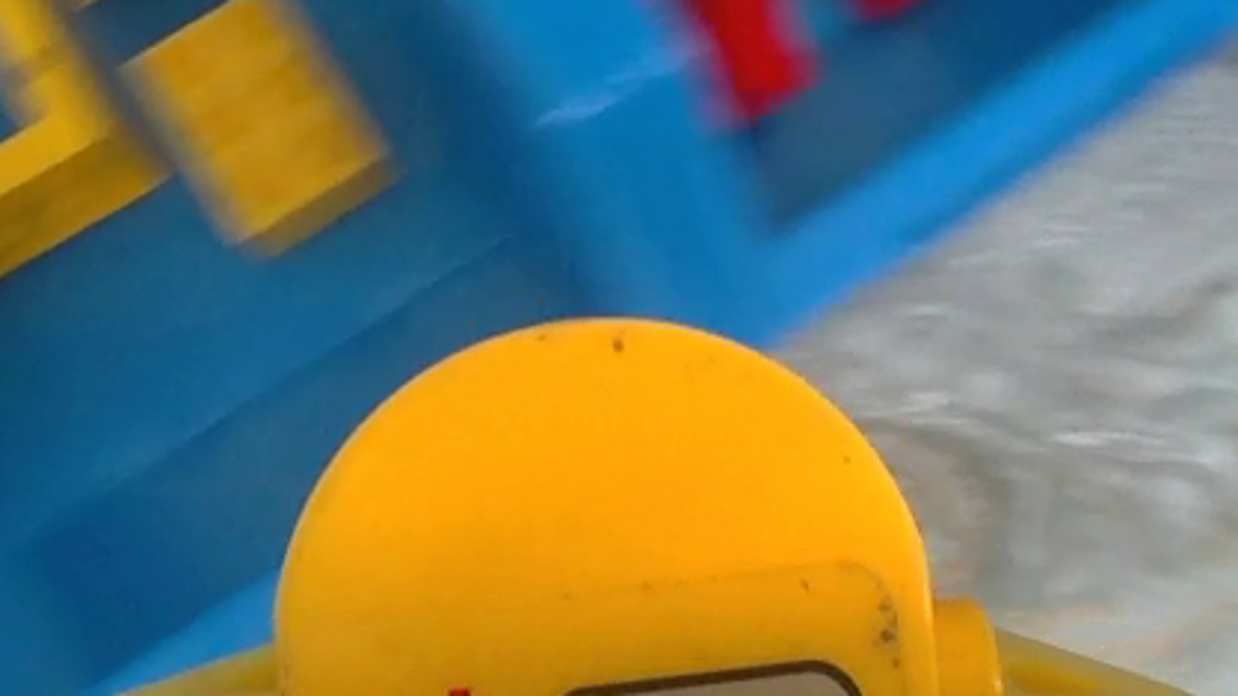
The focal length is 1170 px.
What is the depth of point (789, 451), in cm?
6.6
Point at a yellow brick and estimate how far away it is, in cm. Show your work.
Location: (276, 146)
Opposite edges: (200, 18), (323, 224)
Size in pixels = sqrt((323 - 200)^2 + (224 - 18)^2) = 240 px
Actual size ≈ 5.1 cm
Distance = focal length * actual size / size in pixels = 1170 * 5.1 / 240 = 24.9 cm
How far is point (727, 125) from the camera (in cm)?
24.7
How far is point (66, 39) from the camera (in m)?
0.237
